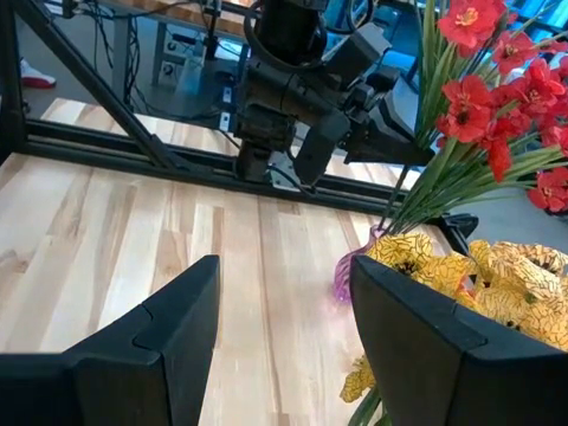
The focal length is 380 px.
Depth reading at point (105,50)?
57.8 inches
depth from camera for point (265,199)
25.0 inches
Find the distance between point (200,154) and the camera.
25.0 inches
the depth at point (294,102)?
15.0 inches
Would you say point (215,294) or point (336,224) is farther from the camera?
point (336,224)
how far away is point (105,50) from point (265,199)
48.9 inches
In this picture, how far from the camera is point (131,378)?
1.8 inches
